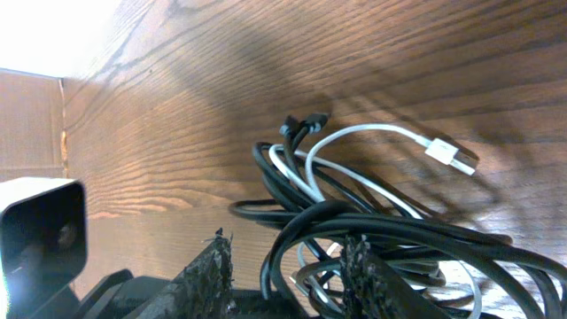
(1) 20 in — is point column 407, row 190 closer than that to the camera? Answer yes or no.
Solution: Yes.
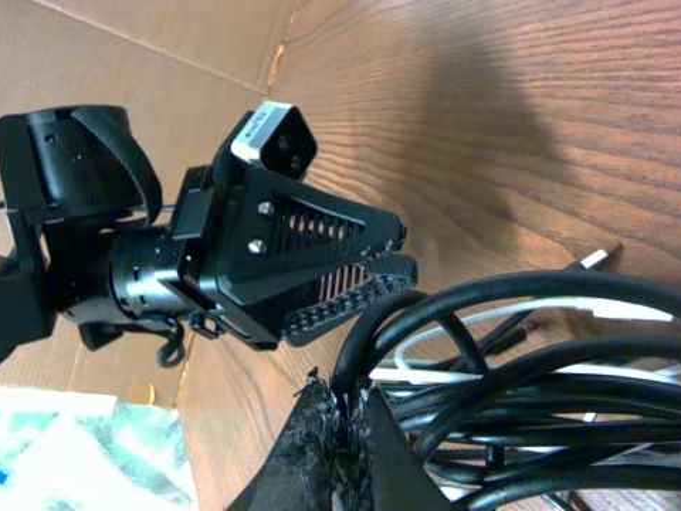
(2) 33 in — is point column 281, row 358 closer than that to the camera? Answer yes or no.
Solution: Yes.
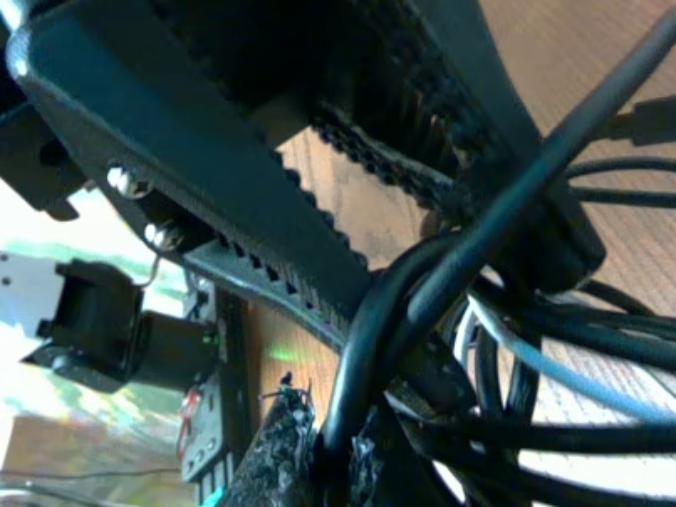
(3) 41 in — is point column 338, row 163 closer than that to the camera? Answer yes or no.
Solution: Yes.
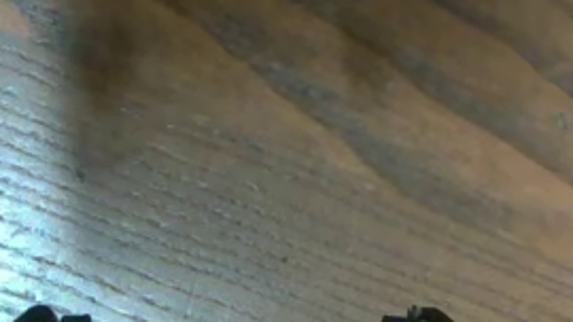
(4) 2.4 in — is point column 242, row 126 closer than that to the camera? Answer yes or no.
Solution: No.
